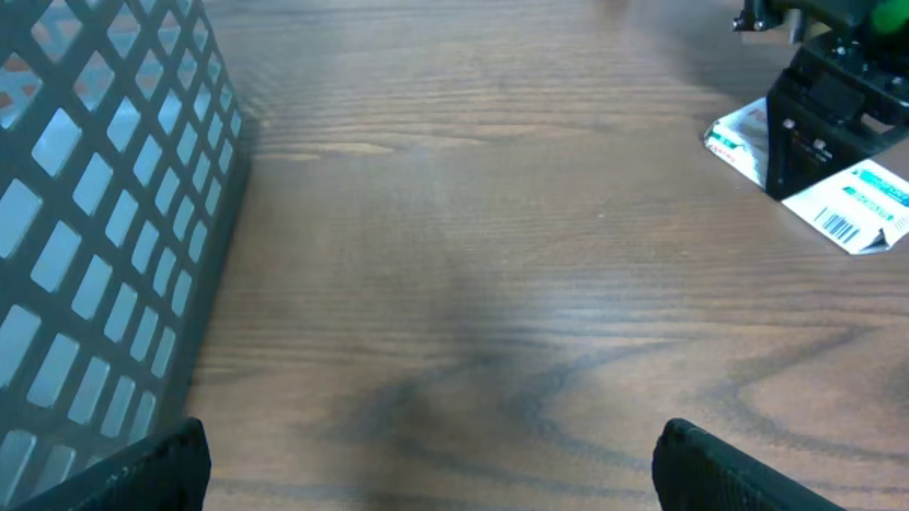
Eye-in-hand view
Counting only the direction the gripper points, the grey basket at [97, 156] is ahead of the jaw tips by 134 millimeters.
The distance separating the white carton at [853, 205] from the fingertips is 351 millimeters.
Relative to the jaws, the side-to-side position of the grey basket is 141 millimeters to the left.
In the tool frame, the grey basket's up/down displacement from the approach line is 27 millimeters up.
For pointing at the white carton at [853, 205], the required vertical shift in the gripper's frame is down.
